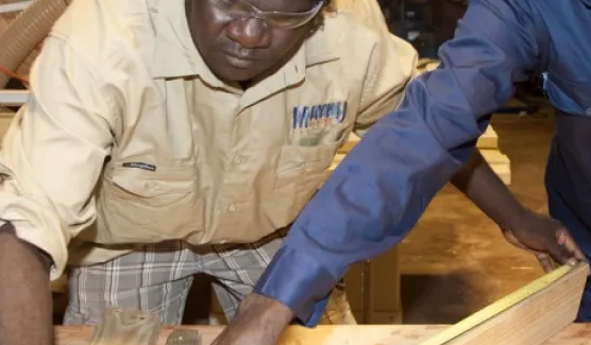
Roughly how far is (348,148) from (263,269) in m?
0.93

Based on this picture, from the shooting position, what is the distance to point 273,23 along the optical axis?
1.52m

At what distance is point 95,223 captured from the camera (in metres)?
1.95

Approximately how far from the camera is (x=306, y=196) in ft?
6.58

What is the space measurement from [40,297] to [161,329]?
0.87 ft

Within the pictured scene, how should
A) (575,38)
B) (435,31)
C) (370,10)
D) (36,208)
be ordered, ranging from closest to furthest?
(36,208) < (575,38) < (370,10) < (435,31)

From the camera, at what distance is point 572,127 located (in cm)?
184

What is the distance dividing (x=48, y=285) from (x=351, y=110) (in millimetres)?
801

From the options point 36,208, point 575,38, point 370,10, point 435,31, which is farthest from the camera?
point 435,31

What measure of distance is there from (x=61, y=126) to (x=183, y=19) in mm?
331

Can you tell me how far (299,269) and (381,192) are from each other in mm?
183

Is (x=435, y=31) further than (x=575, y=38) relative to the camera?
Yes

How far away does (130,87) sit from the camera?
5.27 ft

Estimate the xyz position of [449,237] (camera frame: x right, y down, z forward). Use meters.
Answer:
(0.83, 0.35, 4.68)

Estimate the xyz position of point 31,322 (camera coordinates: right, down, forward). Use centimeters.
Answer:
(-37, 21, 132)

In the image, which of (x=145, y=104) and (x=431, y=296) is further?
(x=431, y=296)

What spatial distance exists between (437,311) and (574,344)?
2.33 metres

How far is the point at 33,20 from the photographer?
339 cm

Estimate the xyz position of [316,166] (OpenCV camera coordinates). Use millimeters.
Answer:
(47, -14, 1943)

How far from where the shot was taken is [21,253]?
1360 mm

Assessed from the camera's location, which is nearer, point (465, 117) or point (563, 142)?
point (465, 117)

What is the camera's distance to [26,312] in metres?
1.33

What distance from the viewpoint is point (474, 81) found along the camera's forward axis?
4.89ft
